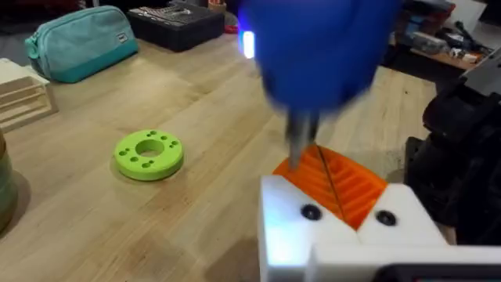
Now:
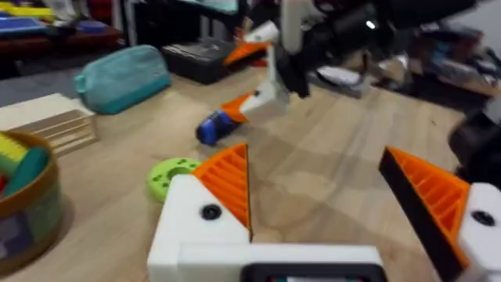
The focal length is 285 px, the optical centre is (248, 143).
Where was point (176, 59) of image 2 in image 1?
[144, 22]
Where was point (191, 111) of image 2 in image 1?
[161, 80]
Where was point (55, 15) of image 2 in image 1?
out of view
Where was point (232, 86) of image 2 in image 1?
[205, 54]
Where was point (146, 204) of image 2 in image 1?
[113, 180]
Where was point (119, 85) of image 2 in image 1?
[77, 51]
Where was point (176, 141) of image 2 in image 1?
[145, 112]
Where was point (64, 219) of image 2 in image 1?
[19, 200]
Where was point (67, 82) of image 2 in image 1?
[19, 48]
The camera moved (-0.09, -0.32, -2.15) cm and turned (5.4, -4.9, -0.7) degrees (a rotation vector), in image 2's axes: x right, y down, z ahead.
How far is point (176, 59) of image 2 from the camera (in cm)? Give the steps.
In image 1: (144, 22)
Lens distortion: small
Corrected for the turn = (144, 22) rotated by (-5.4, 4.9, 0.7) degrees = (175, 54)
Disparity in y = 54 - 59 = -5 px, too small to triangulate
Depth by eye ≈ 76.1 cm
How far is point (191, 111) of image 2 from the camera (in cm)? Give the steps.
In image 1: (161, 80)
Lens distortion: small
Corrected for the turn = (161, 80) rotated by (-5.4, 4.9, 0.7) degrees = (189, 108)
Disparity in y = 108 - 111 = -3 px, too small to triangulate
Depth by eye ≈ 62.6 cm
